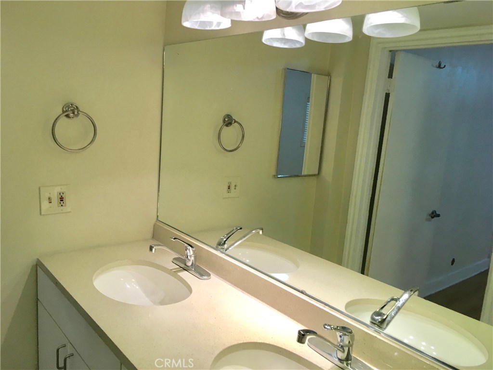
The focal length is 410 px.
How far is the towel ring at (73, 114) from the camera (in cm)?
174.5
